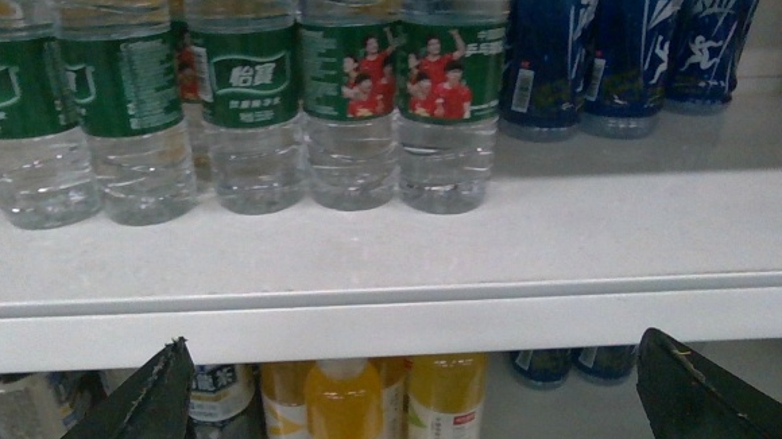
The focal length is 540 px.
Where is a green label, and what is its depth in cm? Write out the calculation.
Pixel: (7, 82)
Opposite edges: (0, 42), (23, 137)
Apparent size = sqrt((23 - 0)^2 + (137 - 42)^2) = 98 px
Physical size ≈ 5.2 cm
Distance = focal length * physical size / apparent size = 540 * 5.2 / 98 = 28.7 cm
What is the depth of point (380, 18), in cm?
30.1
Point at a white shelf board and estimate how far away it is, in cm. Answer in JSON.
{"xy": [600, 240], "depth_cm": 32.3}
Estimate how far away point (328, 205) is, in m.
0.362
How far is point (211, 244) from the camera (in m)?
0.323
